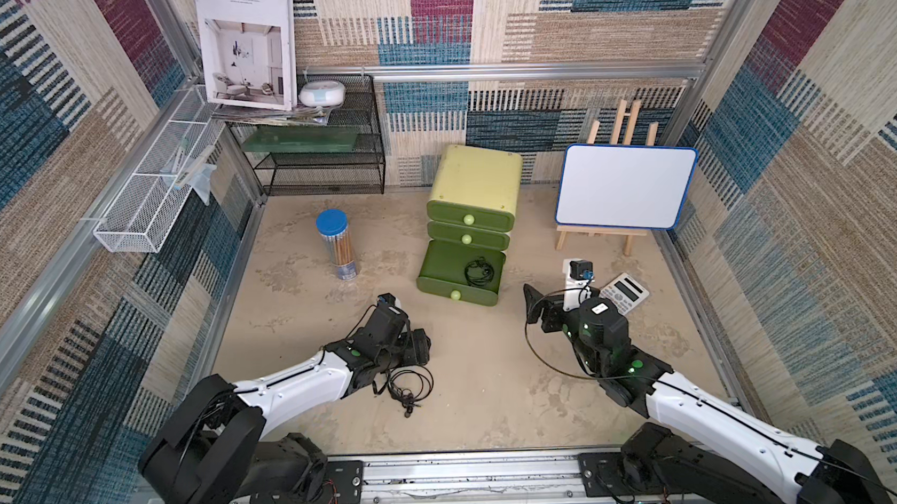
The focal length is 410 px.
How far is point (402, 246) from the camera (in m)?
1.112
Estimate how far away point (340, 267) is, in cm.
99.6
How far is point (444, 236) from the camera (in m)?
0.970
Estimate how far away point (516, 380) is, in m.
0.873
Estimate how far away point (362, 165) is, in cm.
117.1
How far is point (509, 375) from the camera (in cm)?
88.3
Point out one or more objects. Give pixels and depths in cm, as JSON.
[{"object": "black earphones round coil", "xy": [478, 271], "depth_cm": 103.3}, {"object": "black earphones large loop", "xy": [467, 268], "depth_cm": 103.5}, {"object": "blue-lid pencil canister", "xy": [332, 224], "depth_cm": 88.7}, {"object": "green three-drawer cabinet", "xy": [471, 206], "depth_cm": 88.9}, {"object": "green sheet on shelf", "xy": [260, 141], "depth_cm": 102.2}, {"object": "small whiteboard on easel", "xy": [605, 189], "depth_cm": 99.6}]
